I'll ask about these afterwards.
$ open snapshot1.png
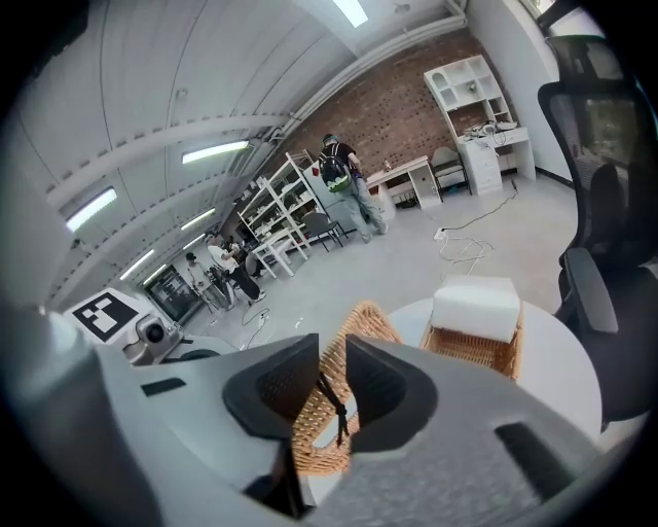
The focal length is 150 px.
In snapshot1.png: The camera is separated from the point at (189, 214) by 3.96 m.
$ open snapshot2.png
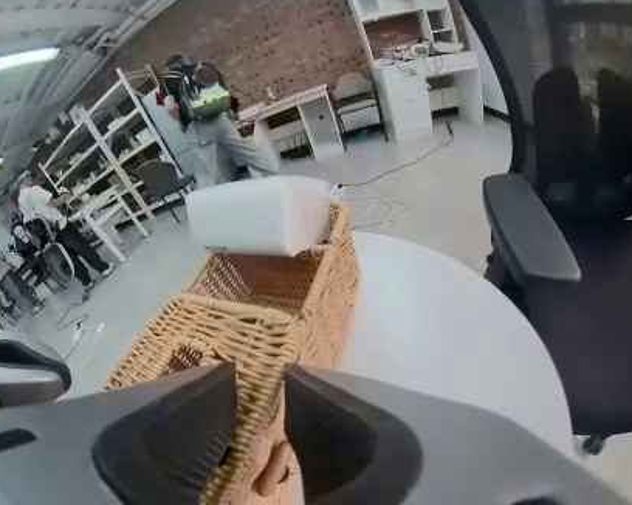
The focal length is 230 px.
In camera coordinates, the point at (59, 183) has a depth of 2.61 m.
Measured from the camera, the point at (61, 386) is 0.10 m away.
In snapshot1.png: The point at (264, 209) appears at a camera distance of 4.00 m.
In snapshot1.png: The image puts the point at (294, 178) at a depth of 3.66 m.
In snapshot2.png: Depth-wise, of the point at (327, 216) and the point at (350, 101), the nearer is the point at (327, 216).
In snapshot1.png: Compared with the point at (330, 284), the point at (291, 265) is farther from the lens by 1.60 m.
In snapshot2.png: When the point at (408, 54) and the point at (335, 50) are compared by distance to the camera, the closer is the point at (408, 54).
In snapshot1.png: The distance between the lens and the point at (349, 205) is 2.25 m.
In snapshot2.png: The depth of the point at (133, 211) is 3.15 m.
